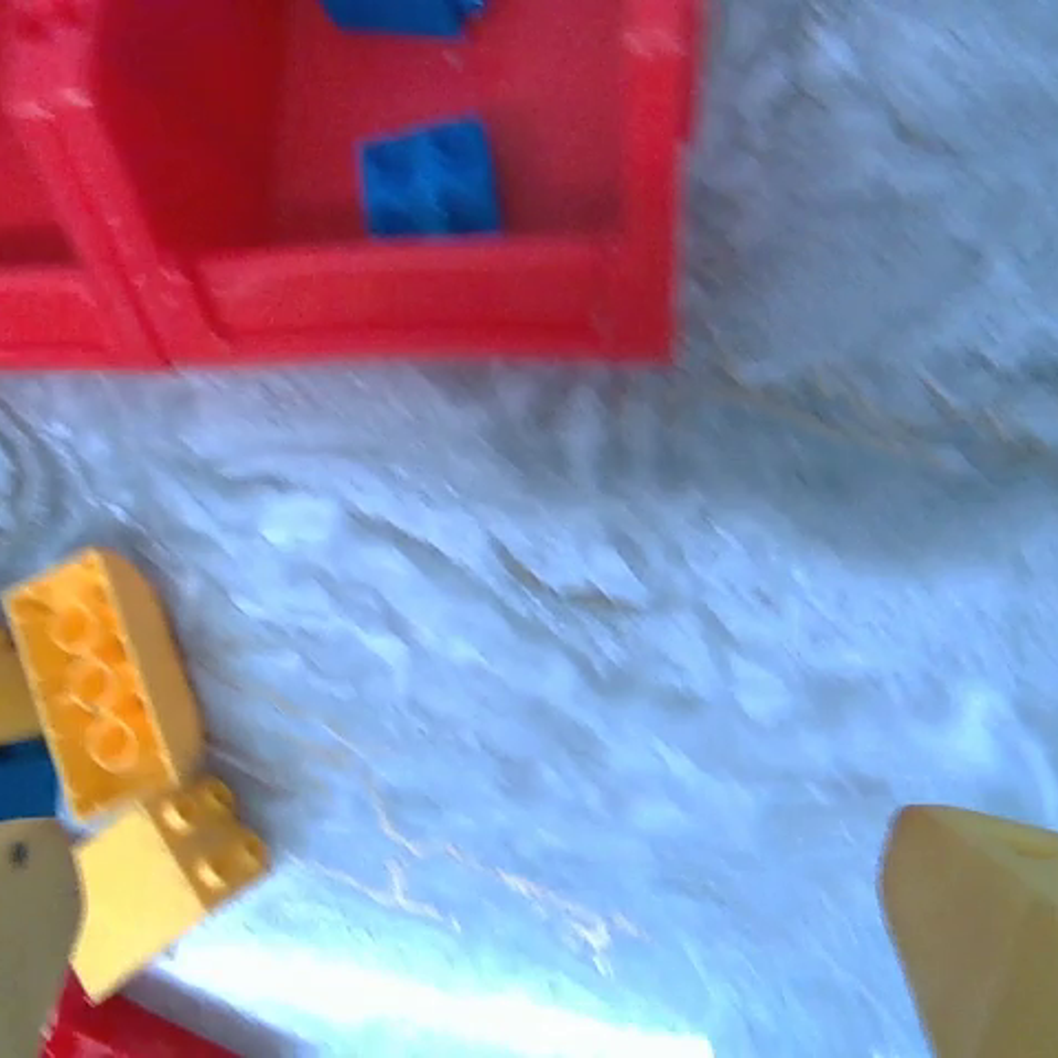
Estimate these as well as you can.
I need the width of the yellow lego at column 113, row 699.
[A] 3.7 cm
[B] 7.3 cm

[A]

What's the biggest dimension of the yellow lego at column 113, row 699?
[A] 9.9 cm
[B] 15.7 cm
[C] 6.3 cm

[C]

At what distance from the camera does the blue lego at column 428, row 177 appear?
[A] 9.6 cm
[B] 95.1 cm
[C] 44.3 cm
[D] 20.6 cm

[D]

